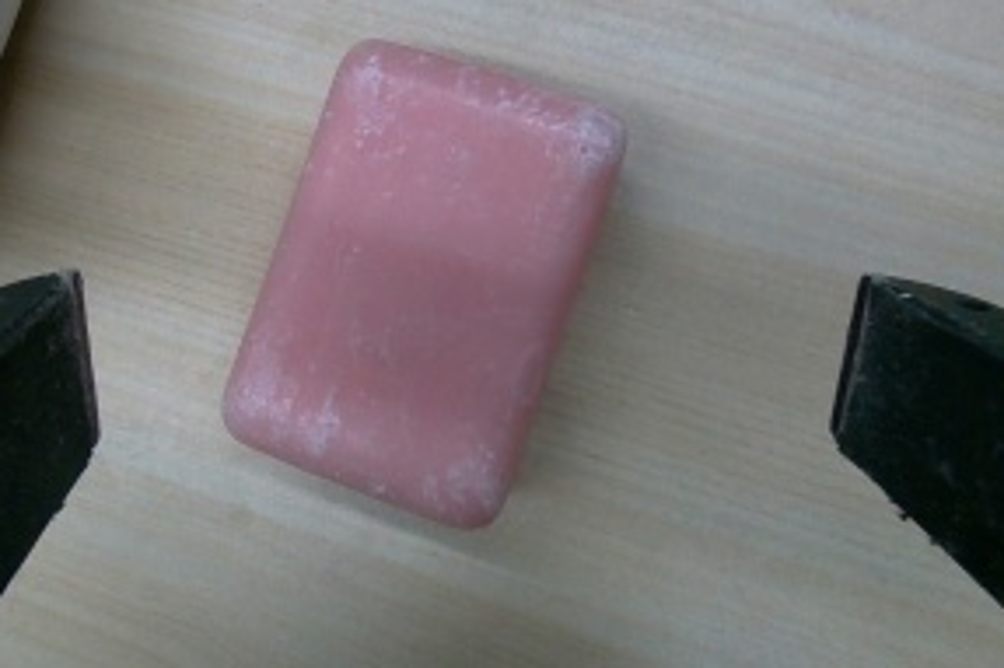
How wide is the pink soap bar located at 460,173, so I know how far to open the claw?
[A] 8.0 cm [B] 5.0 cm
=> B
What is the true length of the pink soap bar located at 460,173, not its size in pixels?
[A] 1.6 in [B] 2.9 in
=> B
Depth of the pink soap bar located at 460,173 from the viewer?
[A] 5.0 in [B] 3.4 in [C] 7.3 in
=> A
